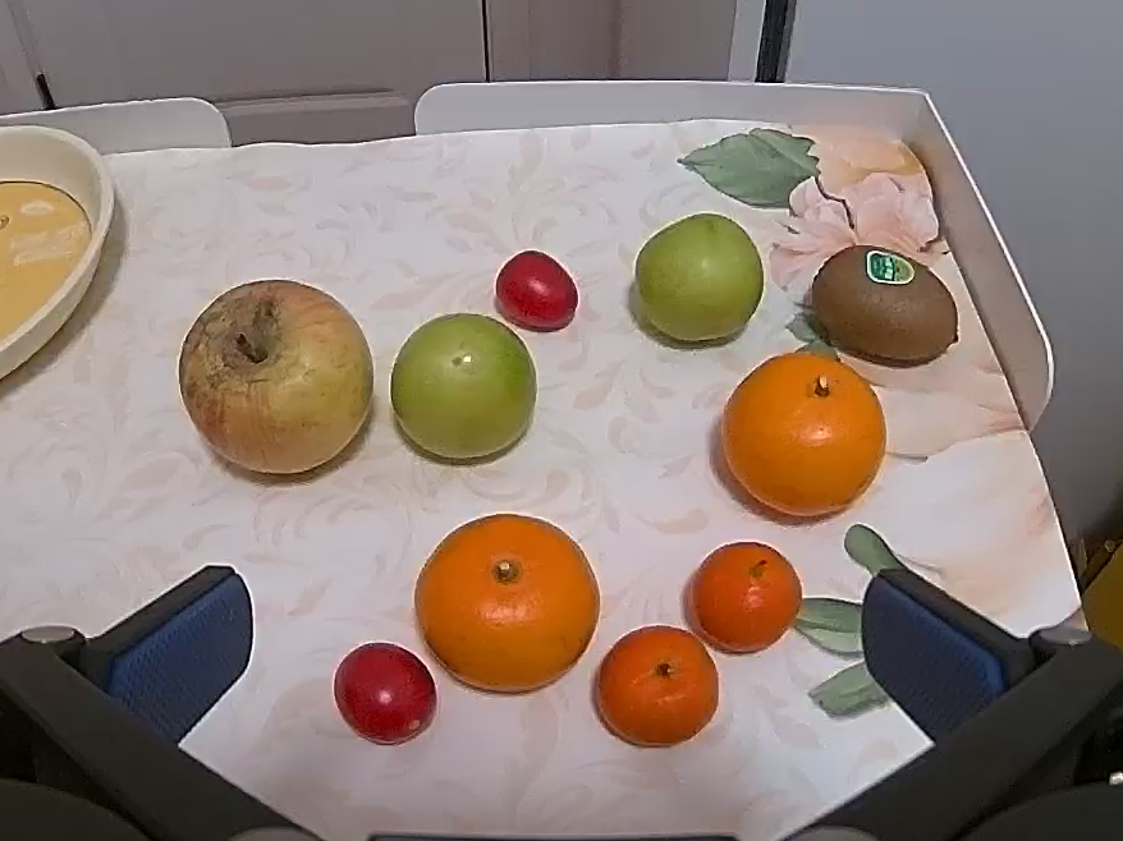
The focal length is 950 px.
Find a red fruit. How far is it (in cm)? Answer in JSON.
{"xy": [384, 693], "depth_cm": 27.8}
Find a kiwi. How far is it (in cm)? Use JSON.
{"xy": [881, 307], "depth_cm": 37.6}
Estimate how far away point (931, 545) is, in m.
0.333
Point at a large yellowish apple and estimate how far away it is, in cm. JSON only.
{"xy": [278, 370], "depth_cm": 32.2}
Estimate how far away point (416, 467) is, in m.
0.361
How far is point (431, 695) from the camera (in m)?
0.286
